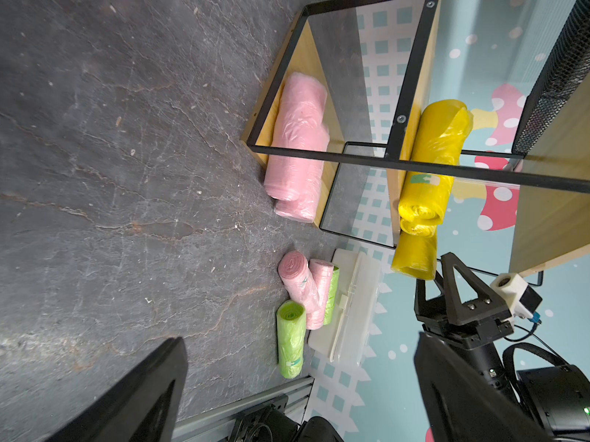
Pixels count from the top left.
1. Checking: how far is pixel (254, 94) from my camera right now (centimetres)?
29.3 centimetres
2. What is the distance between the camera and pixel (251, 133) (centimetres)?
27.6 centimetres
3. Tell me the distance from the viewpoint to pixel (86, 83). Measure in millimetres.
158 millimetres
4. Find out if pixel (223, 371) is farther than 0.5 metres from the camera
no
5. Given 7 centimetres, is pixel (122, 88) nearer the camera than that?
no
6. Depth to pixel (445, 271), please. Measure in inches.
12.5 inches
